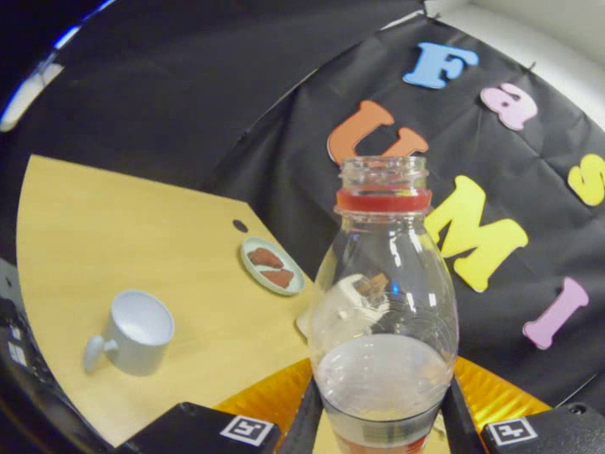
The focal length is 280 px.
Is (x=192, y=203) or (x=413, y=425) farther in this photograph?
(x=192, y=203)

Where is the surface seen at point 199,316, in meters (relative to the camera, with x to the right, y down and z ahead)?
(-0.203, 0.180, 0.476)

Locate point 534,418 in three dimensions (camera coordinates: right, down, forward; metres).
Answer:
(0.066, 0.069, 0.043)

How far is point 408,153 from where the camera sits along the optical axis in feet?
2.898

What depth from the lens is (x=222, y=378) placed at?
37.5 cm

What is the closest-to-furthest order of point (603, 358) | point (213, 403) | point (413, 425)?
point (413, 425) → point (213, 403) → point (603, 358)

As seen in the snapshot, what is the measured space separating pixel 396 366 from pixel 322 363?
0.093 ft

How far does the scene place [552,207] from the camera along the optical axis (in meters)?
0.666

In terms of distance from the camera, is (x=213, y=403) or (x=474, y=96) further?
(x=474, y=96)

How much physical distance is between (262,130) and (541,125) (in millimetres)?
1119

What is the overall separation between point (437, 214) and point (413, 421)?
832 millimetres

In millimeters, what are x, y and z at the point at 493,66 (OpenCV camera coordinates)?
(748, -855, 820)

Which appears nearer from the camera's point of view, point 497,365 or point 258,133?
point 497,365

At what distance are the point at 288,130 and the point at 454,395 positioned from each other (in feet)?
3.558

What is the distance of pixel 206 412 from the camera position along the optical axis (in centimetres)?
7.4

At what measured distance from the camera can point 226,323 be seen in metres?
0.501

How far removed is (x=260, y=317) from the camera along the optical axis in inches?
22.88

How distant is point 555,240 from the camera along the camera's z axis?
64.7cm

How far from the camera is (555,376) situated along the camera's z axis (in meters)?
0.539

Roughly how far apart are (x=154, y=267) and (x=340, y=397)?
20.65 inches

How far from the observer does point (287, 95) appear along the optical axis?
1074mm

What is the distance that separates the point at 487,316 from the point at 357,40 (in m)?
1.391

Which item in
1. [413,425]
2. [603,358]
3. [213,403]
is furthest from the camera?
[603,358]
